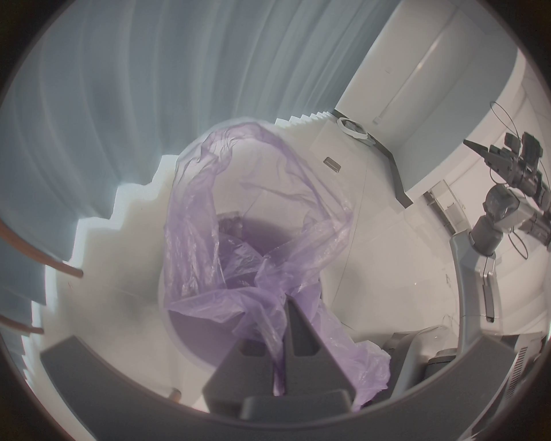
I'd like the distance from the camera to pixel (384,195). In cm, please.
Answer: About 100.0 cm.
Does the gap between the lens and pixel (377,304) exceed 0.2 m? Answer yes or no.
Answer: Yes.
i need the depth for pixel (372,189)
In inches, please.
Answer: About 37.5 in.
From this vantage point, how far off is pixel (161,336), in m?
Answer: About 0.251 m.
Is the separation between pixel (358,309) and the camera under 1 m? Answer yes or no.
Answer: Yes.
